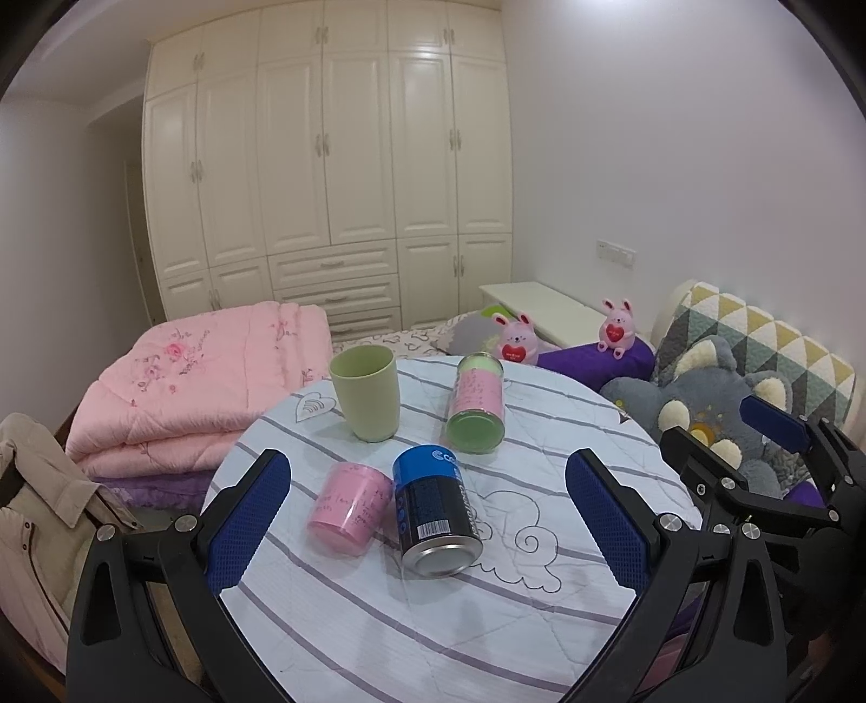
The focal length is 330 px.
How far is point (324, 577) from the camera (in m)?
0.229
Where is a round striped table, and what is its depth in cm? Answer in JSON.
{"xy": [542, 411], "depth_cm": 43.1}
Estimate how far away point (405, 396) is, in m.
0.479
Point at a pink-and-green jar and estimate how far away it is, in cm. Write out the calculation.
Pixel: (478, 403)
Edges: (450, 403), (504, 403)
Size in the image = 504 - 450 = 54 px
Real size: about 6.2 cm
Depth = focal length * real size / size in the image = 330 * 6.2 / 54 = 37.9 cm
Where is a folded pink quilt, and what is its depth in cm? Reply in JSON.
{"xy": [201, 379], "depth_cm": 83.0}
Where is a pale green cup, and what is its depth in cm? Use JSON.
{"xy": [367, 391], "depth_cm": 35.3}
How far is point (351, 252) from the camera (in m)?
1.886
